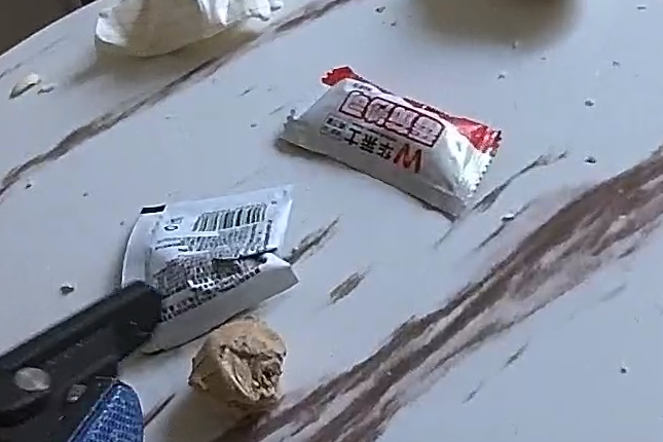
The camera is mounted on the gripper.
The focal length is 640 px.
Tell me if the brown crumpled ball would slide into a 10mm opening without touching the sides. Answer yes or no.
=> no
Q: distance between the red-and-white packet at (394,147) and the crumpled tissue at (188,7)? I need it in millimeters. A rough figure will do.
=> 127mm
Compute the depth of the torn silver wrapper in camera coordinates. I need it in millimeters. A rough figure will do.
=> 190mm
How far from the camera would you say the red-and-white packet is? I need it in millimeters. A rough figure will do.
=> 211mm
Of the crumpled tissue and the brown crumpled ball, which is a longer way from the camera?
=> the crumpled tissue
